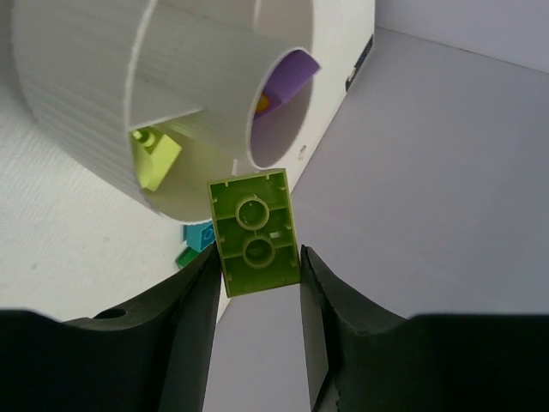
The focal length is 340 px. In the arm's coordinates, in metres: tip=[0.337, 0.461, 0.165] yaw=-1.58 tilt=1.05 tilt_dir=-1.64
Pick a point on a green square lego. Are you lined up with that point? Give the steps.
Green square lego: pixel (252, 216)
Where the gripper would land if lowered vertically: (49, 136)
Error right in the image ~ 0.001 m
Error up in the image ~ 0.021 m, after correcting for the viewing angle (in raw pixels, the point is below the landing spot)
Image right, in the arm's axes = (cos(yaw), sin(yaw)) = (cos(-1.58), sin(-1.58)) = (-0.009, -1.000)
Image up, in the arm's axes = (-sin(yaw), cos(yaw)) = (1.000, -0.009)
Move = error right * image right + error up * image up = 0.001 * (-0.009, -1.000) + 0.021 * (1.000, -0.009) = (0.021, -0.001) m
Goal = tip + move = (0.337, 0.461) + (0.021, -0.001) = (0.358, 0.460) m
Distance to move = sqrt(0.021**2 + (-0.001)**2) = 0.021 m
Lined up (within 0.02 m)? 0.021 >= 0.02, so no
